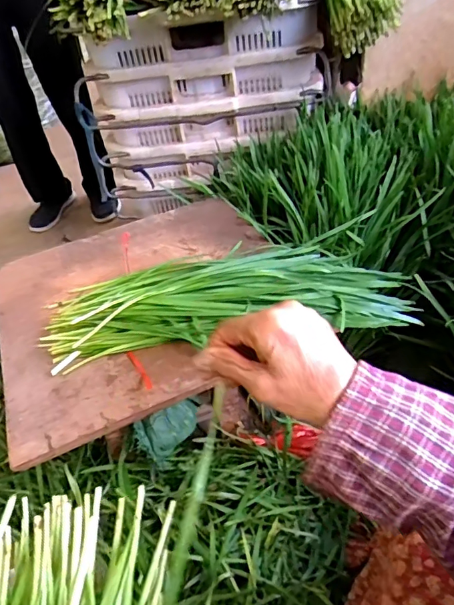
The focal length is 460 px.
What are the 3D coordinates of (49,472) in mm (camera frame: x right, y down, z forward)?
(-293, 281, 757)

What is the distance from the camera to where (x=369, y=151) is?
821 millimetres

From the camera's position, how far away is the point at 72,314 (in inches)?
23.81

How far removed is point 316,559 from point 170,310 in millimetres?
400

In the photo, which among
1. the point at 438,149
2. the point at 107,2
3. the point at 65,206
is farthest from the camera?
the point at 65,206

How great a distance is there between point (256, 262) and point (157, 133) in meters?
0.457

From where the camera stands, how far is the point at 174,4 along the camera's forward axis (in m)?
0.701

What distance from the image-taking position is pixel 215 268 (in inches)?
24.81

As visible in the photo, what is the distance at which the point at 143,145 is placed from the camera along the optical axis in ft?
3.109

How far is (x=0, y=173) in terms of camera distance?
1.911 m

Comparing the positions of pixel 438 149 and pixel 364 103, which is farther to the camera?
pixel 364 103

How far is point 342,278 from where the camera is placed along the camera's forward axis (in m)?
0.645

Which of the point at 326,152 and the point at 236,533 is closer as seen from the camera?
the point at 236,533

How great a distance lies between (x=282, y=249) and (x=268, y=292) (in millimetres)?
130

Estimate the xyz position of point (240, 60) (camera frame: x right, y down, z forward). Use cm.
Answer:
(2.4, -44.7, 84.6)

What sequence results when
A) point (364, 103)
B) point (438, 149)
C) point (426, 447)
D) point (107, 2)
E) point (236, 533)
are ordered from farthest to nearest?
1. point (364, 103)
2. point (438, 149)
3. point (107, 2)
4. point (236, 533)
5. point (426, 447)

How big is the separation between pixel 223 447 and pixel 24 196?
135.2cm

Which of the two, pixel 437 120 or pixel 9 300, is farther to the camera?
pixel 437 120

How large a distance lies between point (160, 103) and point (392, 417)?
802 millimetres

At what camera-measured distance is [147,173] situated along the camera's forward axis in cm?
97.3

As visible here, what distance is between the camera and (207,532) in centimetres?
59.9

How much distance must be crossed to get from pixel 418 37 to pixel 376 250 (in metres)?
0.412

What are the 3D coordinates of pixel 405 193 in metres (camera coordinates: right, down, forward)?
(0.302, -0.185, 0.776)
